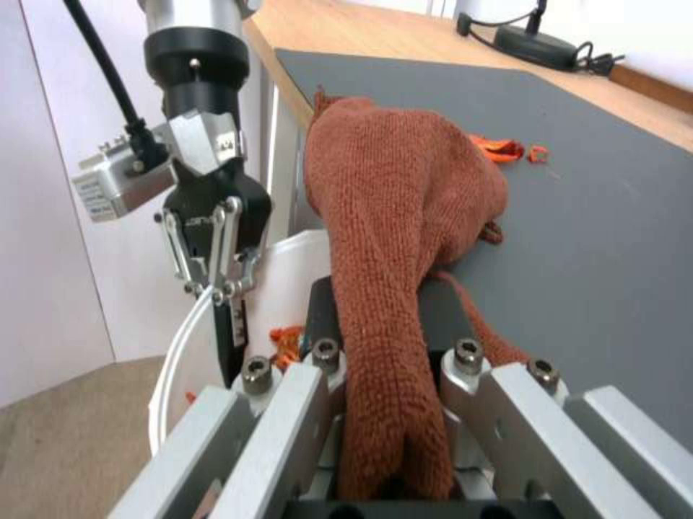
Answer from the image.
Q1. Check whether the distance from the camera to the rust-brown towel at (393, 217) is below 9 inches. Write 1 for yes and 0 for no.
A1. 1

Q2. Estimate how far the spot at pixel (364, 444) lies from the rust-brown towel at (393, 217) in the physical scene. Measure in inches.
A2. 2.2

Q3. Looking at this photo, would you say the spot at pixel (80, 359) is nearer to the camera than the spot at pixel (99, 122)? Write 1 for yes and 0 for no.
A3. 0

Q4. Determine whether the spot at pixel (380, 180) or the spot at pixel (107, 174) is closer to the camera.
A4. spot at pixel (380, 180)

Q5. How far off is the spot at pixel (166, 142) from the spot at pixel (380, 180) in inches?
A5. 7.2

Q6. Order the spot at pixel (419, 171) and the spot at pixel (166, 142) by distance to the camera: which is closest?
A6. spot at pixel (419, 171)

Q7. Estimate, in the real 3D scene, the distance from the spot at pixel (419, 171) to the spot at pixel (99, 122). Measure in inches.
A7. 35.2

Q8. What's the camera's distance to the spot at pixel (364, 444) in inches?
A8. 3.1

